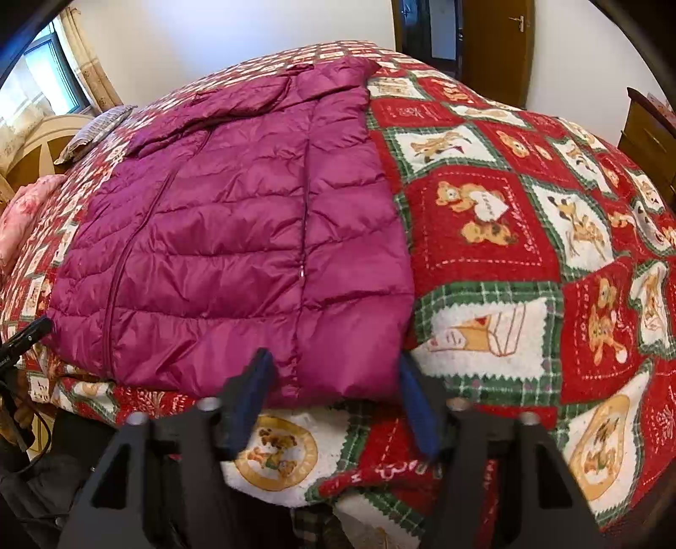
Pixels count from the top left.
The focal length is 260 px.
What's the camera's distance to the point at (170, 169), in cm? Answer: 22.0
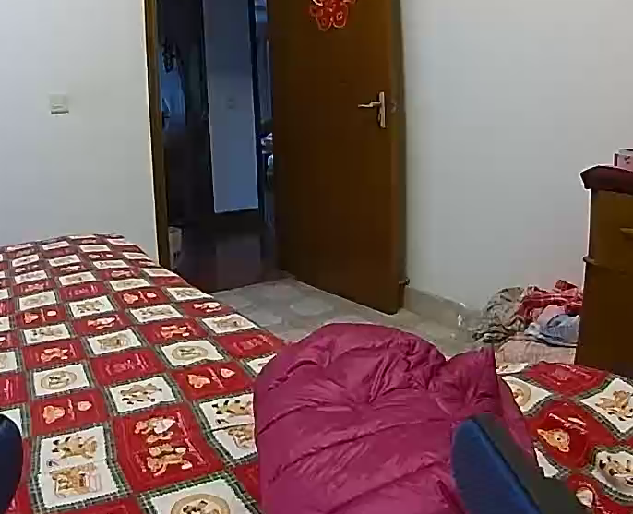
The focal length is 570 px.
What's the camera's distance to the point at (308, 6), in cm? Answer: 238.1
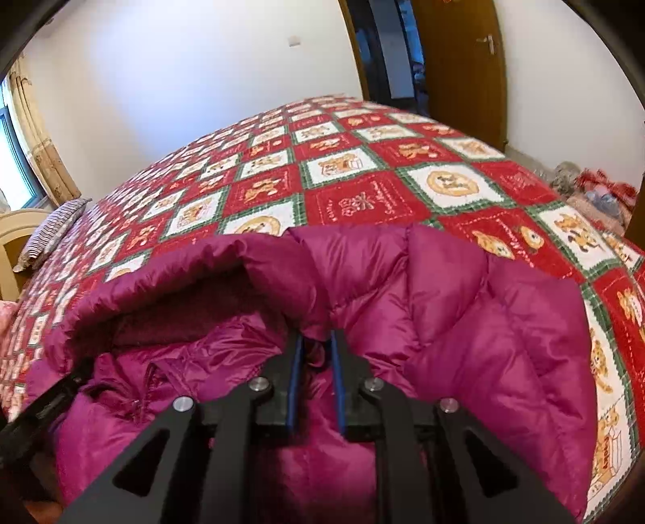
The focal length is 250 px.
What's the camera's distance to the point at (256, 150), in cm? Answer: 41.7
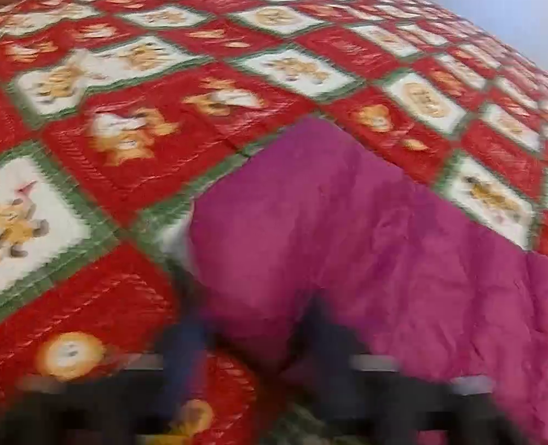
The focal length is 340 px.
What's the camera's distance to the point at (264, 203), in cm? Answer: 11.3
